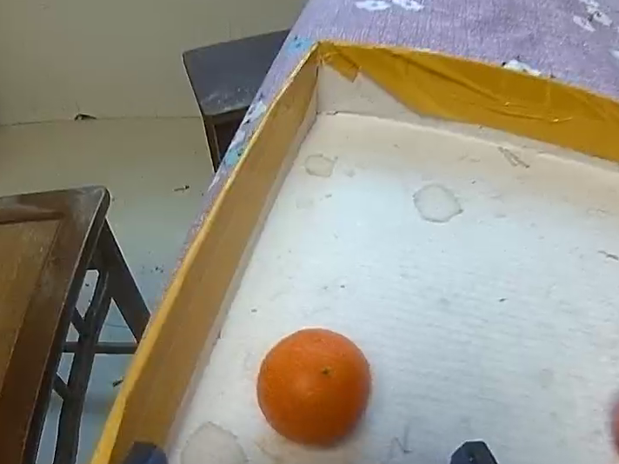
### Let me know the depth of the orange fruit @ (312, 381). Give it in millimetres.
150

### What's the actual width across the orange fruit @ (312, 381)? Give it in millimetres.
33

